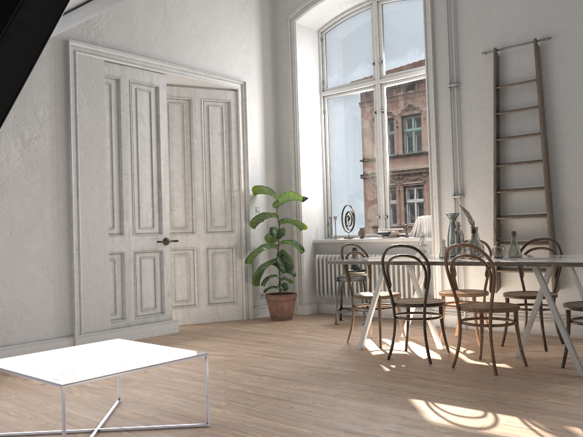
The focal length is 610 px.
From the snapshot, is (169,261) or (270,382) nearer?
(270,382)

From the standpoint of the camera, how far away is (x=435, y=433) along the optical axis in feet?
10.0

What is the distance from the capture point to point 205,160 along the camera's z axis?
7222mm

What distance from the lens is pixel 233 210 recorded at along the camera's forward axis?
734 centimetres

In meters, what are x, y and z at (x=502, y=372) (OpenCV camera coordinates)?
(1.48, 1.09, 4.32)

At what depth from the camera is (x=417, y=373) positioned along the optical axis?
4.36 m

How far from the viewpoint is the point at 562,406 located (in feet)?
11.4

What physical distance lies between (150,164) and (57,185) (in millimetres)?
1124

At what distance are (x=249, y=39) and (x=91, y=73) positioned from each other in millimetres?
2405

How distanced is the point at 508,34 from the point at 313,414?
437cm

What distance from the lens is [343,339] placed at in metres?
5.84

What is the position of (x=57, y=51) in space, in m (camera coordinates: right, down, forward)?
(-2.19, -1.56, 5.61)

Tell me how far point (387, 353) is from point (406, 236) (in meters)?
2.18

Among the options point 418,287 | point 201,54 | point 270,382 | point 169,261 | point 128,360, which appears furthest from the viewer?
point 201,54

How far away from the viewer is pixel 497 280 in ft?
19.6

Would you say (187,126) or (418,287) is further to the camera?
(187,126)

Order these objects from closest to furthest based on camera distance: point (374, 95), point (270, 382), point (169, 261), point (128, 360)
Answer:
point (128, 360), point (270, 382), point (169, 261), point (374, 95)

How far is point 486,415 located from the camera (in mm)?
3338

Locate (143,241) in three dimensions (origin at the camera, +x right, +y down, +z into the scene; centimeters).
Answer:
(-155, 24, 628)

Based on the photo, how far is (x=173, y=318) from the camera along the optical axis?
22.8 ft

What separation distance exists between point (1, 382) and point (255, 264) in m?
3.60

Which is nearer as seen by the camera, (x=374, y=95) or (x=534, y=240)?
(x=534, y=240)

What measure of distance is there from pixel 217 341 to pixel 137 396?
79.5 inches
